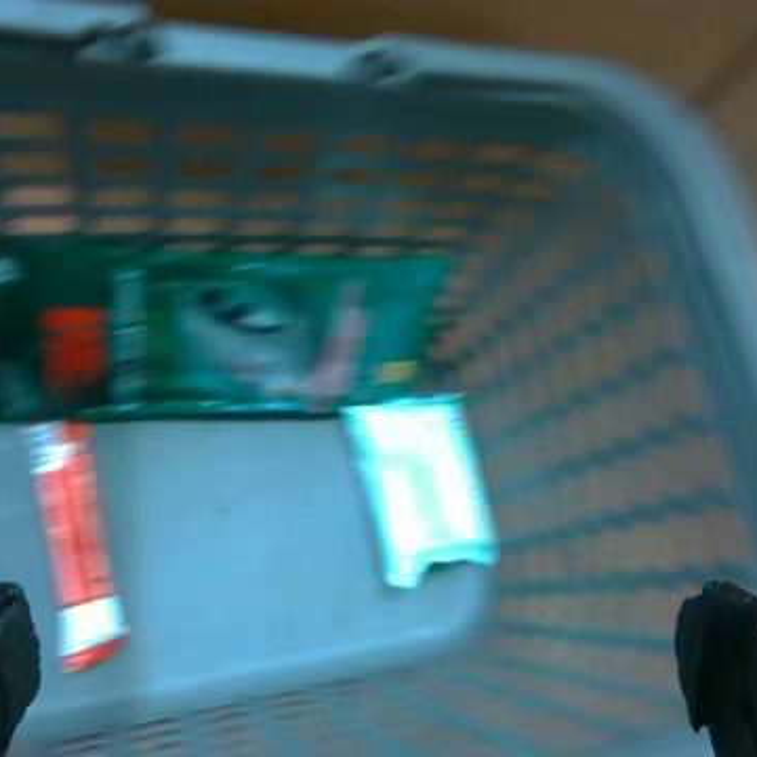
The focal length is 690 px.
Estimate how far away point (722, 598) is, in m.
0.09
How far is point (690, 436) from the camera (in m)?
0.32
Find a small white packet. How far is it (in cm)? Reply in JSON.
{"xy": [411, 432], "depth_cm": 47.7}
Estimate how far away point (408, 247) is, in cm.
40.3
